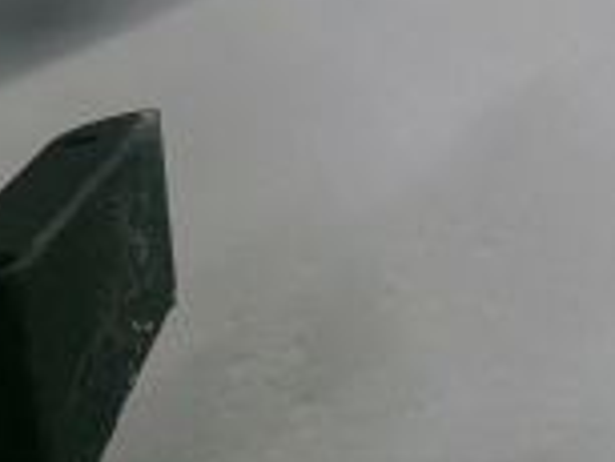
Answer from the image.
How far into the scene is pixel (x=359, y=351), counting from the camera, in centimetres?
Looks like 14.3 centimetres.

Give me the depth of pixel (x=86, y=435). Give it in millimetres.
Close to 88 millimetres.

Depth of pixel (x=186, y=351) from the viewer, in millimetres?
It's about 142 millimetres away.

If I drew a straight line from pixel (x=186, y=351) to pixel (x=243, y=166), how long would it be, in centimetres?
Best guess: 3.3 centimetres.

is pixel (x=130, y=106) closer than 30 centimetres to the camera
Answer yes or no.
Yes.

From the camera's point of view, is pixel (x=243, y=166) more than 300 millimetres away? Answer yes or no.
No.

